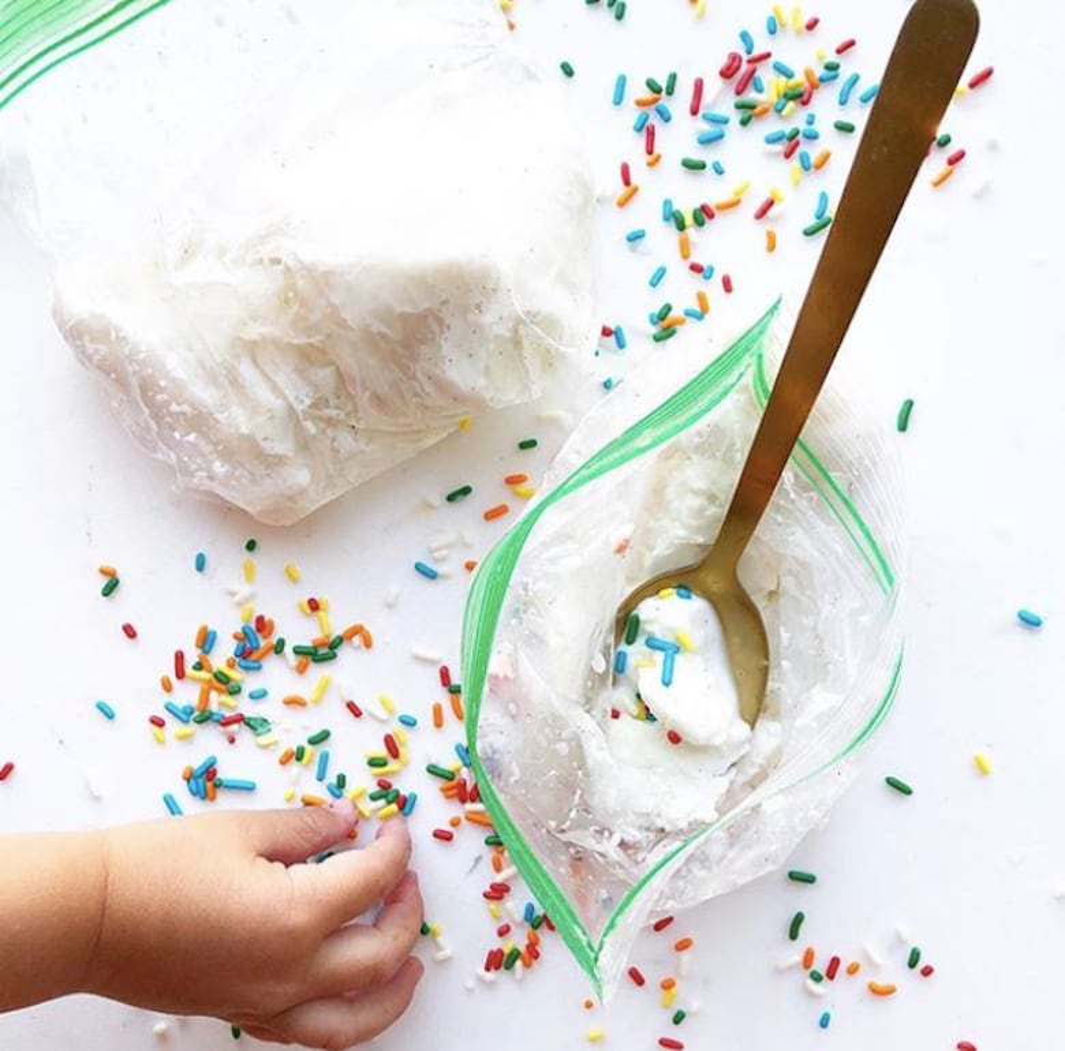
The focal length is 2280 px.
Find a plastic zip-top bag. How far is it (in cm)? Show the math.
Location: (567, 679)
Edges: (572, 952), (774, 307)
Span in the image = sqrt((774 - 572)**2 + (952 - 307)**2) = 676 px
Real span ~ 15.5 cm
Depth = focal length * real span / span in the image = 2280 * 15.5 / 676 = 52.3 cm
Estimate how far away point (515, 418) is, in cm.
55.2
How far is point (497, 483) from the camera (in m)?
0.55
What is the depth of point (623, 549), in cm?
52.6
